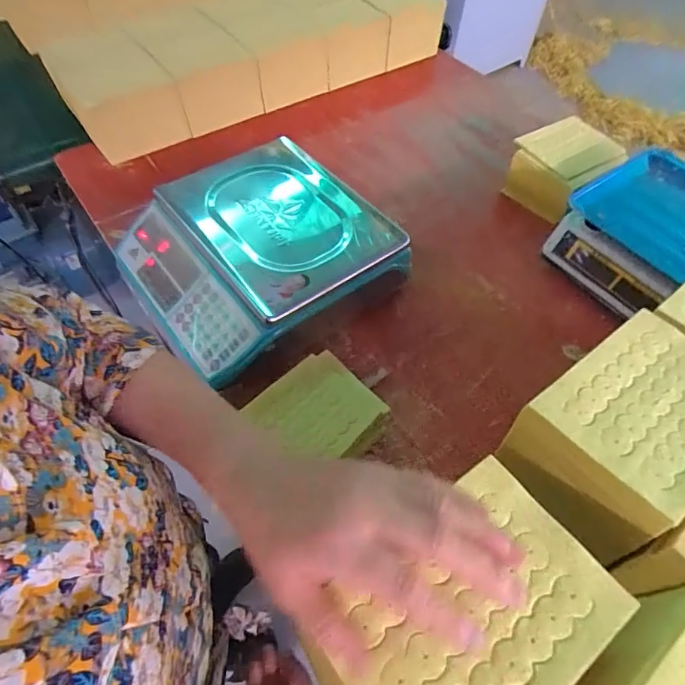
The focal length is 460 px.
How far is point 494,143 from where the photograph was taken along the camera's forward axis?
91.0cm

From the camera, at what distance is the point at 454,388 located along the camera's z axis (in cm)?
60.3

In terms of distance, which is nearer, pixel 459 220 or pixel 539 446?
pixel 539 446

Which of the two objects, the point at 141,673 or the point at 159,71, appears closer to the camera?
the point at 141,673

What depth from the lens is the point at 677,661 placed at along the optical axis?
0.852 feet

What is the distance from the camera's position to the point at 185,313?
23.06 inches

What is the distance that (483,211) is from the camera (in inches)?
31.06

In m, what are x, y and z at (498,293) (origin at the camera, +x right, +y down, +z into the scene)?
(0.231, -0.072, 0.684)

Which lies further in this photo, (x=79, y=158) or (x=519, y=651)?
(x=79, y=158)

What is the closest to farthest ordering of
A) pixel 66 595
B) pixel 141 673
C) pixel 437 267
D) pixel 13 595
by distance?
pixel 13 595, pixel 66 595, pixel 141 673, pixel 437 267

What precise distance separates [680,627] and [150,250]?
0.658m

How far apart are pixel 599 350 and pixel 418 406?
24.6cm

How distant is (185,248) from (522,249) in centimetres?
51.4

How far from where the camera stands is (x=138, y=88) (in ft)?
2.731

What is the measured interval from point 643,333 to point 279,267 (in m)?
0.390

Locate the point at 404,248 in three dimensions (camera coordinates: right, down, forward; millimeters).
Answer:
(81, -123, 607)

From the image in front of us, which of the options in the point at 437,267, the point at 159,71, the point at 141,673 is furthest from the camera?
the point at 159,71

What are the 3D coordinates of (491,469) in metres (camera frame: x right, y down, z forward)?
(0.102, 0.087, 0.317)

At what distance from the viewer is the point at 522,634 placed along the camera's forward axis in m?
0.265

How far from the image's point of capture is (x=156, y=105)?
0.824 metres

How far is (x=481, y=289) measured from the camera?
0.685m

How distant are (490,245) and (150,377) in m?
0.576

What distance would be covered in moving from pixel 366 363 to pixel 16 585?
46.2 cm
